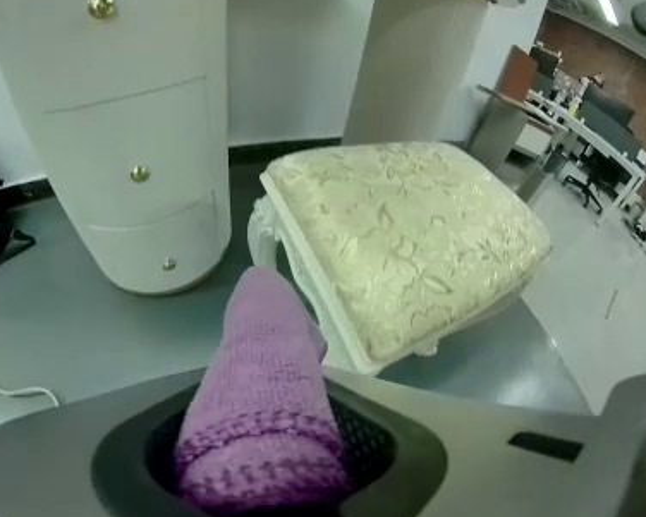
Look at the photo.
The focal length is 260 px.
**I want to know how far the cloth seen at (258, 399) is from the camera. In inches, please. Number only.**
3

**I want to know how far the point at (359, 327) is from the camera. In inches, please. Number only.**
8

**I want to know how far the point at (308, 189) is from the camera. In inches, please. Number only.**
10

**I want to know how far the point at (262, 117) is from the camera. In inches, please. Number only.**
33

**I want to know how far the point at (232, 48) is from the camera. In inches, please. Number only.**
24

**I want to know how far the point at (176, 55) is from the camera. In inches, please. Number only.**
9

